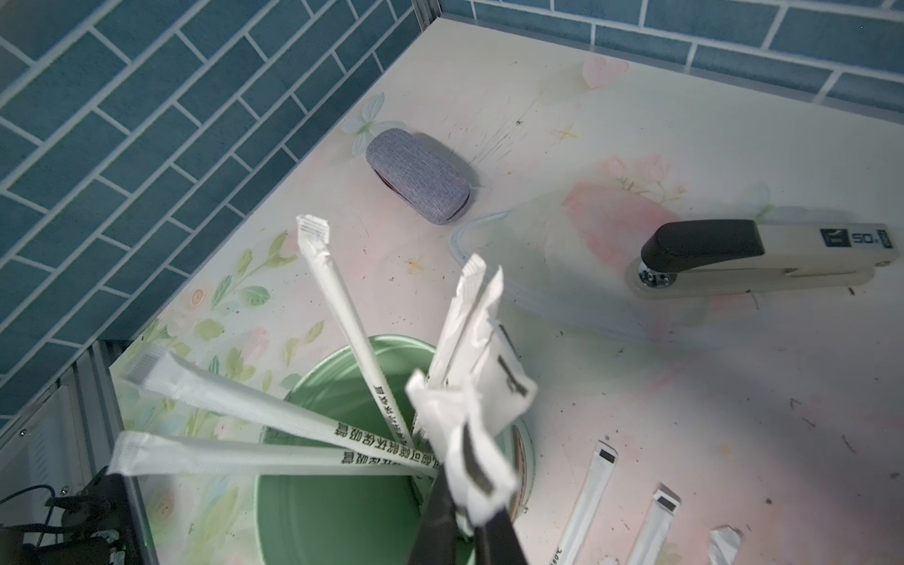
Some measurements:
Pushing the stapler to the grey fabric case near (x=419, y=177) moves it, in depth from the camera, farther
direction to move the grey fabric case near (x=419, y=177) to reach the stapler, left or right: right
